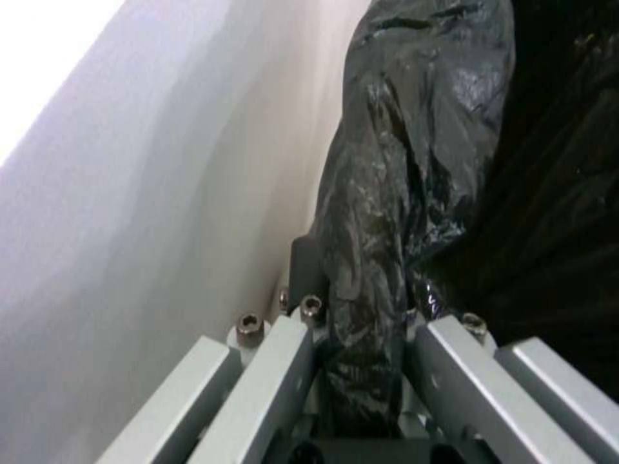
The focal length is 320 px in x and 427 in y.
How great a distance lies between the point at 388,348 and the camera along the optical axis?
8.9 centimetres

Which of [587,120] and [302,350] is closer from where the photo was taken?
[302,350]

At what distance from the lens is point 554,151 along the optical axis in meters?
0.176

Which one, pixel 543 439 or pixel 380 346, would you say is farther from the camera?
pixel 380 346

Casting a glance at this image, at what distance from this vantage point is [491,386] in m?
0.070

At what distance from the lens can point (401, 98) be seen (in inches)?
3.90

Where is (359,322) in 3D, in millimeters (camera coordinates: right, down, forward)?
(14, 19, 90)

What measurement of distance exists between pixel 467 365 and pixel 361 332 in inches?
1.07

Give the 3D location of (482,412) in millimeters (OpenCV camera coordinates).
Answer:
(39, 30, 70)

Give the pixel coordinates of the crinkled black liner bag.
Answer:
[387, 212]

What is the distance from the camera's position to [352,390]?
89mm

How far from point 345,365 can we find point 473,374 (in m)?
0.033

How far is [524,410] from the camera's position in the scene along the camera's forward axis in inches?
2.55

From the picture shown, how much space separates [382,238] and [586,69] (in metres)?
0.148

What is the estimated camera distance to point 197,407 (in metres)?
0.074

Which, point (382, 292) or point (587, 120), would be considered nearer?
point (382, 292)

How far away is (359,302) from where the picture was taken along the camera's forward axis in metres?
0.090
